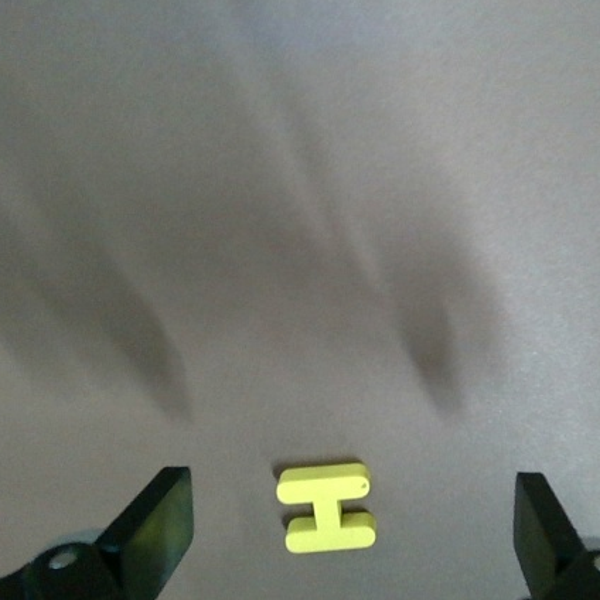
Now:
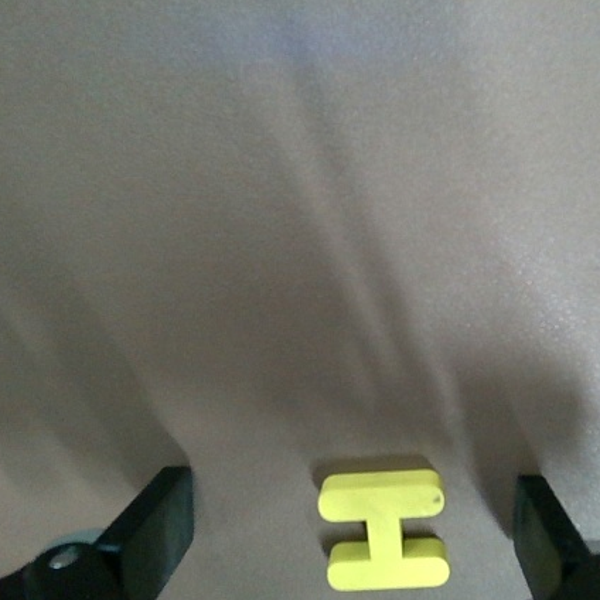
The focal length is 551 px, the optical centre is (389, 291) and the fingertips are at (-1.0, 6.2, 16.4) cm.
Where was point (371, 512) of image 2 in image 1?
[316, 496]
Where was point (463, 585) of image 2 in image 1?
[388, 545]
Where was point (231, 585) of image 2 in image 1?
[211, 545]
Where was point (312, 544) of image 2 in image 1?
[274, 519]
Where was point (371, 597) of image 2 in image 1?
[319, 557]
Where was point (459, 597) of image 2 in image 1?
[385, 554]
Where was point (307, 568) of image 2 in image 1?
[271, 537]
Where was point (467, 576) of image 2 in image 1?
[391, 539]
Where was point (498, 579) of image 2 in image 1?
[415, 539]
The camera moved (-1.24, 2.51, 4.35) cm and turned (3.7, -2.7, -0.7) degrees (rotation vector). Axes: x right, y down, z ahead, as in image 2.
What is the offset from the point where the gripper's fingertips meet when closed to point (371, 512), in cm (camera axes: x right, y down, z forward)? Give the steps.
In image 1: (316, 496)
Lens distortion: small
Without the rotation = (316, 496) rotated by (-3.7, 2.7, 0.7) degrees = (338, 536)
Disparity in x = 338 - 371 = -33 px
Pixels from centre = 338 - 389 = -51 px
Depth = (focal length * move right - pixels from centre * move ahead) / disparity = (551 * (-1.24) - (-51) * 4.35) / (-33) = (-683.24 - (-221.85)) / (-33) = -461.39 / (-33) = 14.0 cm
Right of the camera = (x - centre x) * depth / focal length = (371 - 389) * 14.0 / 551 = -0.5 cm
Down from the camera = (y - centre y) * depth / focal length = (512 - 291) * 14.0 / 551 = 5.6 cm
From the fingertips = (right, down, depth) - fingertips = (-0.5, 5.6, 14.0) - (-1.0, 6.2, 16.4) = (0.5, -0.6, -2.4) cm
Between the fingers? yes
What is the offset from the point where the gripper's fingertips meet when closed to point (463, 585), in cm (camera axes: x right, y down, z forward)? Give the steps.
In image 1: (388, 545)
Lens distortion: small
Without the rotation = (388, 545) rotated by (-3.7, 2.7, 0.7) degrees = (411, 590)
Disparity in x = 411 - 463 = -52 px
Pixels from centre = 411 - 389 = 22 px
Depth = (focal length * move right - pixels from centre * move ahead) / disparity = (551 * (-1.24) - 22 * 4.35) / (-52) = (-683.24 - 95.7) / (-52) = -778.94 / (-52) = 15.0 cm
Right of the camera = (x - centre x) * depth / focal length = (463 - 389) * 15.0 / 551 = 2.0 cm
Down from the camera = (y - centre y) * depth / focal length = (585 - 291) * 15.0 / 551 = 8.0 cm
From the fingertips = (right, down, depth) - fingertips = (2.0, 8.0, 15.0) - (-1.0, 6.2, 16.4) = (3.0, 1.8, -1.4) cm
Between the fingers? maybe
